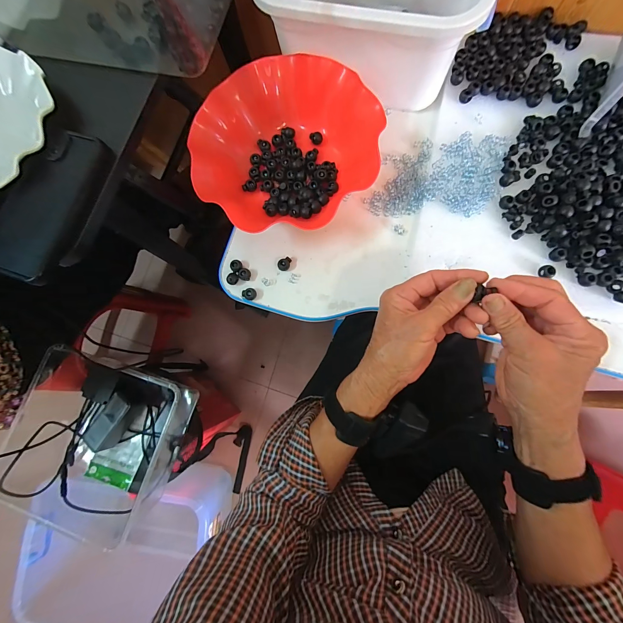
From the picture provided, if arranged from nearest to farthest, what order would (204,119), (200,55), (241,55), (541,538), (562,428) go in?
(562,428), (541,538), (200,55), (204,119), (241,55)

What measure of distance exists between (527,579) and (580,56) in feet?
1.977

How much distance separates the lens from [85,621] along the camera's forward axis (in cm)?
86.5

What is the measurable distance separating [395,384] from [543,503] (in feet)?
0.524

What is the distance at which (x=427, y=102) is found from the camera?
37.6cm

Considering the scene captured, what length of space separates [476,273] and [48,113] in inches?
18.41

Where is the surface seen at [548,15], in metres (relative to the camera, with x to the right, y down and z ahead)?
(0.314, -0.392, 0.380)

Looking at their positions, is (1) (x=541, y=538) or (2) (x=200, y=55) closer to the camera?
(1) (x=541, y=538)

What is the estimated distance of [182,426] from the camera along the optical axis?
0.646 m

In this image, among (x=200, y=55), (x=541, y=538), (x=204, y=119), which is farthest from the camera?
(x=204, y=119)

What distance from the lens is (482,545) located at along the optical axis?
0.330 metres

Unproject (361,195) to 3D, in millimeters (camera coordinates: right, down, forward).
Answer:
(65, -153, 378)

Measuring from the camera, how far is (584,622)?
0.228 m

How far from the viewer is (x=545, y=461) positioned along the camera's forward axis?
9.60 inches

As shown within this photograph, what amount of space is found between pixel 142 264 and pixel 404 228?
1.091 metres

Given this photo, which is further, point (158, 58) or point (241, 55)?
point (241, 55)

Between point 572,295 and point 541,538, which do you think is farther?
point 572,295

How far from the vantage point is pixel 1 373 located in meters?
0.508

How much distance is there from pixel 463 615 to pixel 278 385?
788 millimetres

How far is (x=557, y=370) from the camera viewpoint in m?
0.223

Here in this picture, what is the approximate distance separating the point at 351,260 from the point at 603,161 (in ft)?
1.036

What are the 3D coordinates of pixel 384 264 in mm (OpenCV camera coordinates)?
(93, -59, 362)

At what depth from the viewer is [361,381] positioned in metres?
0.280
